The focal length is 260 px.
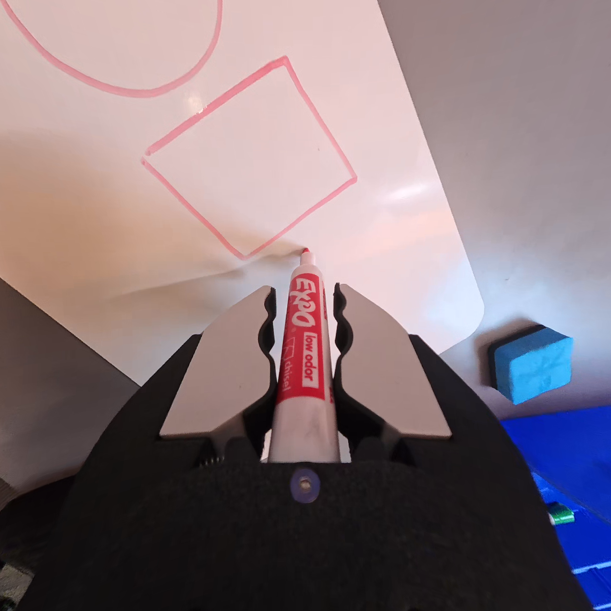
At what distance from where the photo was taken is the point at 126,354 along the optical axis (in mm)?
166

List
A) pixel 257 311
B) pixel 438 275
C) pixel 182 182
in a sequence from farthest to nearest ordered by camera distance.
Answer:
pixel 438 275 → pixel 182 182 → pixel 257 311

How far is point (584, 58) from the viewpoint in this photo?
0.14m

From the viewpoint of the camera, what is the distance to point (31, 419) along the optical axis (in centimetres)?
17.5

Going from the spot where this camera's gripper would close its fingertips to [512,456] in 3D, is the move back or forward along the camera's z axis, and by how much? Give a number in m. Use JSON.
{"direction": "back", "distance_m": 0.086}

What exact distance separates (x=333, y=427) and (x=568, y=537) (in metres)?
0.44

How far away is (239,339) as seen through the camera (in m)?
0.09

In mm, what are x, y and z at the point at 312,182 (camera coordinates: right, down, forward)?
(4, -68, 141)

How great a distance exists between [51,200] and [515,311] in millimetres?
301

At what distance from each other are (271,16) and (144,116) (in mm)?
72

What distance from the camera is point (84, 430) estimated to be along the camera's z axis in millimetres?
184

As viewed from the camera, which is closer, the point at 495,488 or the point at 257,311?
the point at 495,488

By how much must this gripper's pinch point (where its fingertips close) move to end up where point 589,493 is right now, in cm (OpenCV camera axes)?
(20.0, 14.0, 3.6)

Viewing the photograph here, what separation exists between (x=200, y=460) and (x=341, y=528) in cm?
3.3

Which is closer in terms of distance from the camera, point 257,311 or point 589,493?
point 257,311

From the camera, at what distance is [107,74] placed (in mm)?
113

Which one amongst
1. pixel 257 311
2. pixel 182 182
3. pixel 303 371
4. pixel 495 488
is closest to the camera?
pixel 495 488

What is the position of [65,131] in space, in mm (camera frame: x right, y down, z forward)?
(-111, -80, 118)

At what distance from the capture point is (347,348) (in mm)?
90

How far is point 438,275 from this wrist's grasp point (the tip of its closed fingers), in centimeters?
9.7

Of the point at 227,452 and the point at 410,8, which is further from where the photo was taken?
the point at 410,8

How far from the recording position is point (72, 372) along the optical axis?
165 millimetres

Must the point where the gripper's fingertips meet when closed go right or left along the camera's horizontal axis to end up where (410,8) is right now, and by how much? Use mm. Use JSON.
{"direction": "right", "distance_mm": 49}

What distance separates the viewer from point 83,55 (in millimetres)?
109

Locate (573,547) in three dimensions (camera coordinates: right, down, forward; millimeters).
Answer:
(302, 272, 289)

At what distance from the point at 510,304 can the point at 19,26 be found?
30.6cm

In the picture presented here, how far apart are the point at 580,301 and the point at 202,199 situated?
284 mm
